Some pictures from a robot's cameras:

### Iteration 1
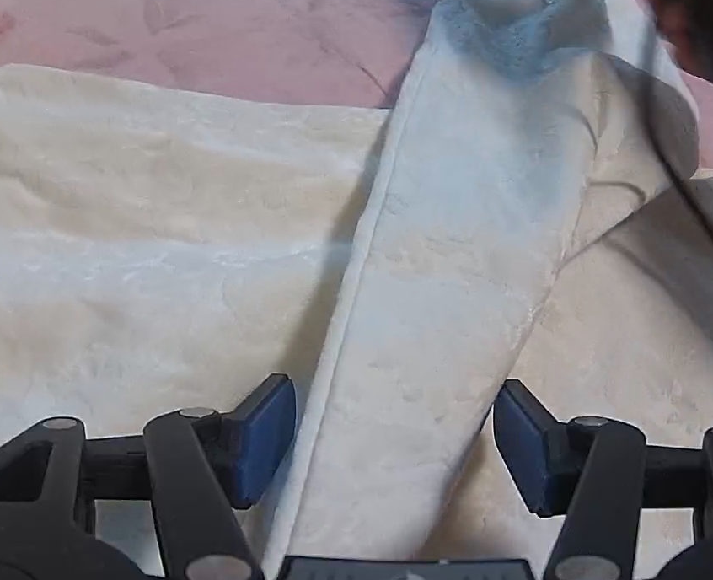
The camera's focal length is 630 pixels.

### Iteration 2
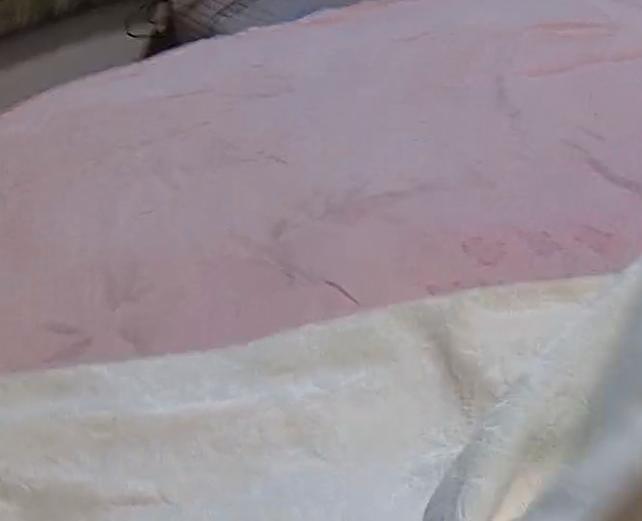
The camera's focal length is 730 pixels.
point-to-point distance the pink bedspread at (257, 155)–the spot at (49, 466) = 25.9 centimeters
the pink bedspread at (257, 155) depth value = 43.4 centimeters
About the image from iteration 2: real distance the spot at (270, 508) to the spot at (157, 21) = 122.4 centimeters
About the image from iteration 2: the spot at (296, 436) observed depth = 21.9 centimeters
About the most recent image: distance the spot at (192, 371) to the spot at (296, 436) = 4.9 centimeters
